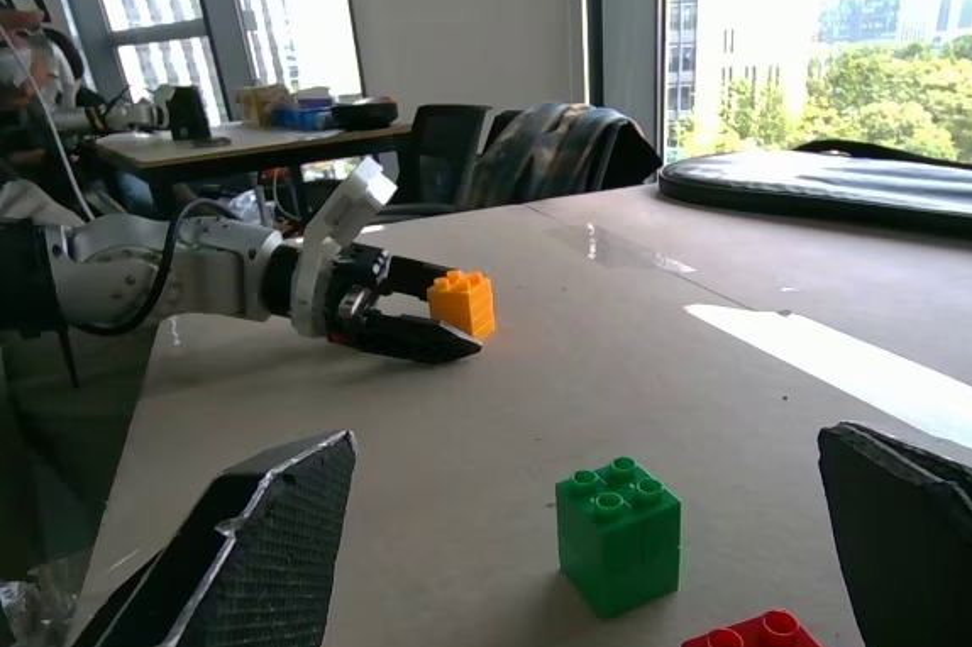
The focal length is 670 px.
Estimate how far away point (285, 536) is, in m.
0.077
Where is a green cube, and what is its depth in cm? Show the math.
Pixel: (618, 517)
Edge pixels: (616, 459), (623, 612)
Span in pixels = √((623 − 616)² + (612 − 459)²) = 153 px
Real span ≈ 5.1 cm
Distance = focal length × real span / span in pixels = 670 × 5.1 / 153 = 22.3 cm
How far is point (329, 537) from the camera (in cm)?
9.1
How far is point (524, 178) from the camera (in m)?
1.004
